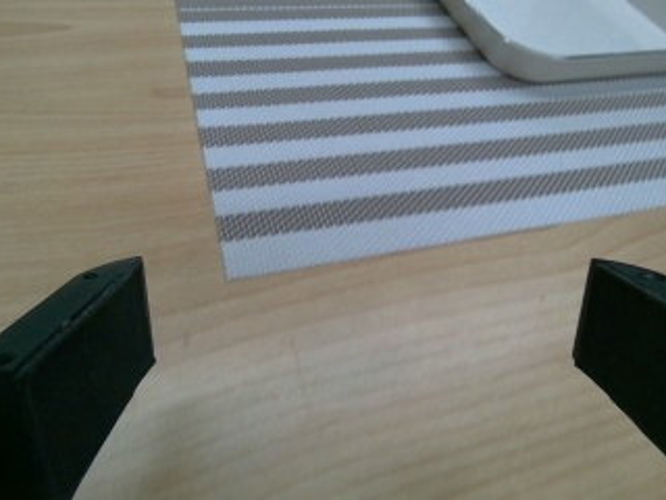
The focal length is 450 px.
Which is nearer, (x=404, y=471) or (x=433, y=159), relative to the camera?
(x=404, y=471)

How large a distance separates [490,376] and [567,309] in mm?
41

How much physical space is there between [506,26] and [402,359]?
22.2cm

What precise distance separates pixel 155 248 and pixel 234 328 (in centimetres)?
3.8

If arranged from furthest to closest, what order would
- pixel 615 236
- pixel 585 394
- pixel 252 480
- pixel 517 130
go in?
pixel 517 130 → pixel 615 236 → pixel 585 394 → pixel 252 480

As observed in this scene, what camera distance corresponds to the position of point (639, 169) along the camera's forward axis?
206 millimetres

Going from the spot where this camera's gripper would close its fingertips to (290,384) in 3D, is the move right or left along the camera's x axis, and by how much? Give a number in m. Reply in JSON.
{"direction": "left", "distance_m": 0.019}

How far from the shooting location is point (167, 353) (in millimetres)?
127

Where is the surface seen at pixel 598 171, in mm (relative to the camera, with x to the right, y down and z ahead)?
(117, -34, 200)

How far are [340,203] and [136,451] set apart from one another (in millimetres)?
102

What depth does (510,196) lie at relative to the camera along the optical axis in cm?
18.3

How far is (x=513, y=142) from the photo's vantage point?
204 millimetres

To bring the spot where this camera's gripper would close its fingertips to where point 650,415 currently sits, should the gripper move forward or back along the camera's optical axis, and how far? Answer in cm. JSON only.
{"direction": "back", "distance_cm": 3.7}

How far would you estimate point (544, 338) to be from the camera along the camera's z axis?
0.148m

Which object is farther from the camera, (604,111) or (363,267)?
(604,111)

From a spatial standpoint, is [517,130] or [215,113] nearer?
[215,113]

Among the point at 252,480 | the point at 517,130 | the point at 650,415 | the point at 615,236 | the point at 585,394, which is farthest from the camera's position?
the point at 517,130

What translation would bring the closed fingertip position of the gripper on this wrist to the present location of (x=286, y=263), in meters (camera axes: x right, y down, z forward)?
(-0.023, -0.003, 0.036)

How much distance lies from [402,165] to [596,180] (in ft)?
0.284

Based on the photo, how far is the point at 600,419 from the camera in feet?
0.444

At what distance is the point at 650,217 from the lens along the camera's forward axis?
188 mm

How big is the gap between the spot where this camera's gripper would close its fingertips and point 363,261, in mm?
42

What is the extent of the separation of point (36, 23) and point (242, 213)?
0.146 meters

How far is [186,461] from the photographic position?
0.112 meters

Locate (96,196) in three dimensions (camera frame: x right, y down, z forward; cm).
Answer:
(-8.2, -1.8, 15.3)

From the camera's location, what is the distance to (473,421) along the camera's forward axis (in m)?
0.129

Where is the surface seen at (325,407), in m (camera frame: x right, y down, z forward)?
(-0.002, 0.044, 0.125)
